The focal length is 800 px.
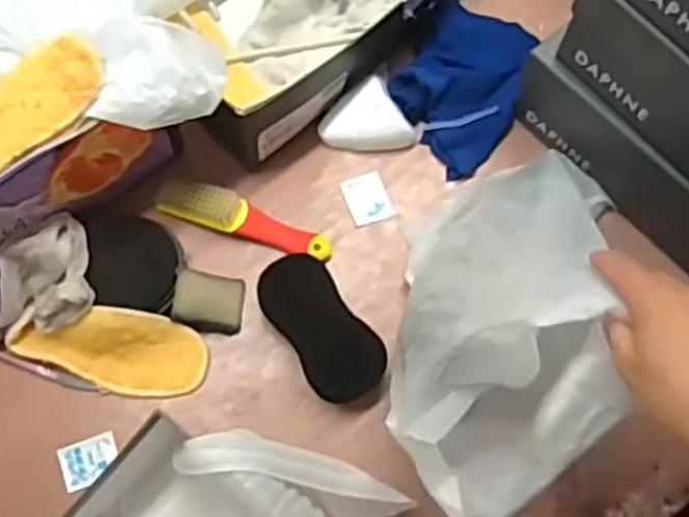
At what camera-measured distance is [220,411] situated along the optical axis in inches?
25.46

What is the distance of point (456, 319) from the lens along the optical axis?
52.5 centimetres

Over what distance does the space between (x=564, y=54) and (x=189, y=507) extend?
1.493ft

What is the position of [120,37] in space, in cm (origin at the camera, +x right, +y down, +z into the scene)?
(-16.2, -16.0, 57.3)

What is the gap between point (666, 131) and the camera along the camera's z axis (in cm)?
62.1

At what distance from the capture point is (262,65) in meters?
0.746

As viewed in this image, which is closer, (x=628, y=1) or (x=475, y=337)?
(x=475, y=337)

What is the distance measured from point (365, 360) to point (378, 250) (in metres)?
0.107

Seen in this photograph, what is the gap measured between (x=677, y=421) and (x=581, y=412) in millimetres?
64

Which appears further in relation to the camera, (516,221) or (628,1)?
(516,221)

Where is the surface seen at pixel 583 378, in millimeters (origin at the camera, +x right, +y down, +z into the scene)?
(151, 77, 520)

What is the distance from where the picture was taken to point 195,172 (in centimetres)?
71.7

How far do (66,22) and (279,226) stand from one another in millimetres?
236

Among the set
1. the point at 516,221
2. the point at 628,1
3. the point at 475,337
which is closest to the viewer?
the point at 475,337

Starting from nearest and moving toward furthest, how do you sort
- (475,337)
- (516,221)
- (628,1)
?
(475,337) → (628,1) → (516,221)

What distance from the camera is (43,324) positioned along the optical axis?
63.6 centimetres

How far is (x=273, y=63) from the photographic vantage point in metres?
0.746

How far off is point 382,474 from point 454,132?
0.303 m

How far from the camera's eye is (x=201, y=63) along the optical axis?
61.5cm

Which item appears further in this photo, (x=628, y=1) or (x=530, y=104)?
(x=530, y=104)

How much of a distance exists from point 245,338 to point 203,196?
0.127 metres

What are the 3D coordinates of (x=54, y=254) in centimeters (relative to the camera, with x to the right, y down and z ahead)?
(-22.9, -0.3, 62.5)

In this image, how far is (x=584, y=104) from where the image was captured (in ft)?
2.166
